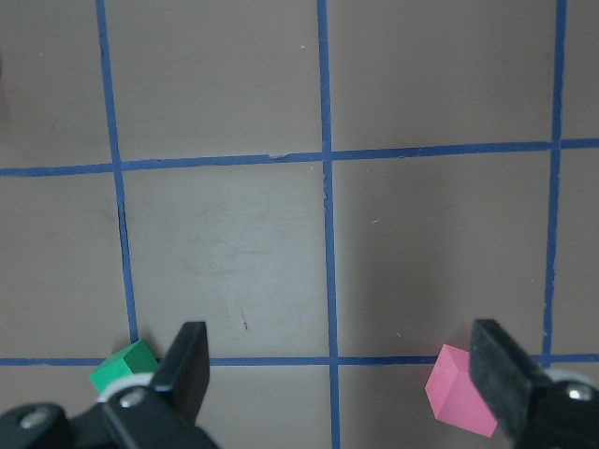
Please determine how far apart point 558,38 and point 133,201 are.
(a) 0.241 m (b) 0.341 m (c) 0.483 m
(c) 0.483 m
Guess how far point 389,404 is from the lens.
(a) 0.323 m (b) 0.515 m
(b) 0.515 m
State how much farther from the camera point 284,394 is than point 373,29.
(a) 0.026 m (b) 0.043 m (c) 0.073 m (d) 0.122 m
(c) 0.073 m
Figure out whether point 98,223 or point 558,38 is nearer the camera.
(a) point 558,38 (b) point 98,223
(a) point 558,38
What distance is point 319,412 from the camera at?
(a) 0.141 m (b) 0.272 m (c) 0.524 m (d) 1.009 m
(c) 0.524 m
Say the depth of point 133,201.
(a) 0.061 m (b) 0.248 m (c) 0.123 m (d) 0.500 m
(d) 0.500 m
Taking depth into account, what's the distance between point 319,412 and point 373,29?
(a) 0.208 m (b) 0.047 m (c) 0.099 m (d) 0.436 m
(d) 0.436 m
